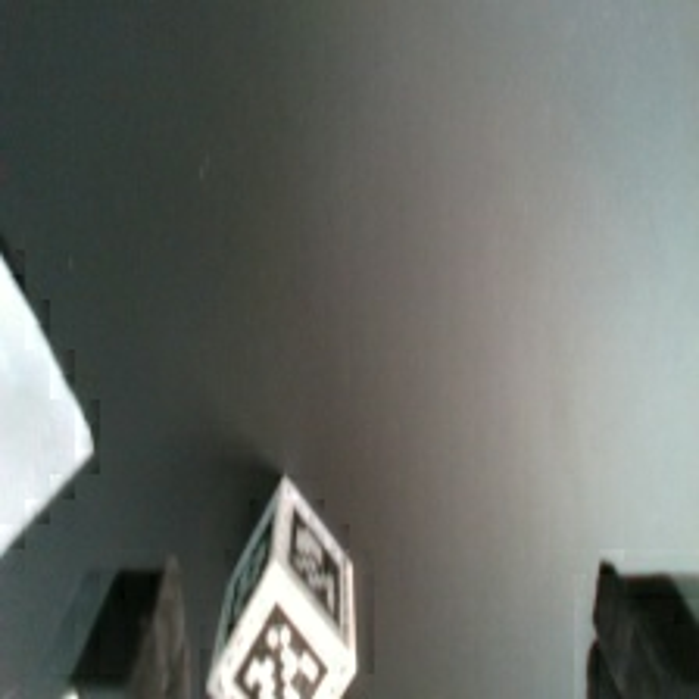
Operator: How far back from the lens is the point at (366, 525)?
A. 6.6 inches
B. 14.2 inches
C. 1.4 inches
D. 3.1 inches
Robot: A. 6.6 inches
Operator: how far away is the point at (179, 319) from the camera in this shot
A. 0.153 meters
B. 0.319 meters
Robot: A. 0.153 meters
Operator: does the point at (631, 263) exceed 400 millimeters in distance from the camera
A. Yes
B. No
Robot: B. No
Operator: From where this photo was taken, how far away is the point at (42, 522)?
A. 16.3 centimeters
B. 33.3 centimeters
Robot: A. 16.3 centimeters
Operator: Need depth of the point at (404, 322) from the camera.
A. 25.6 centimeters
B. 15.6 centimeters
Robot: B. 15.6 centimeters
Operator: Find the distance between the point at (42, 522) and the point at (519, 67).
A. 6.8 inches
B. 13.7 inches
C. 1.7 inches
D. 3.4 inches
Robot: A. 6.8 inches
